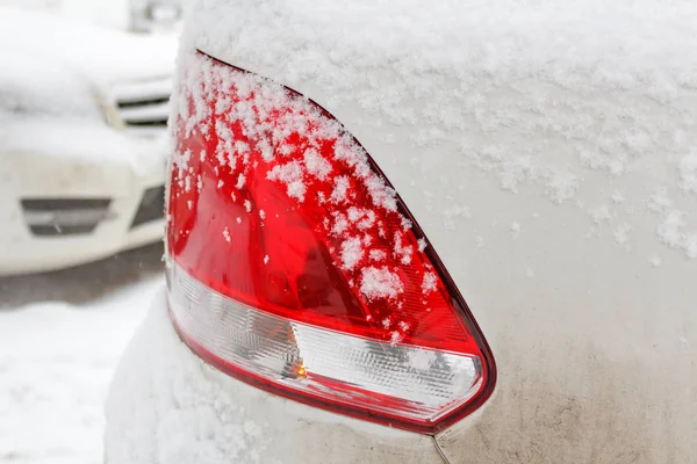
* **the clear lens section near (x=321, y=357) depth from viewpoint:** 0.892m
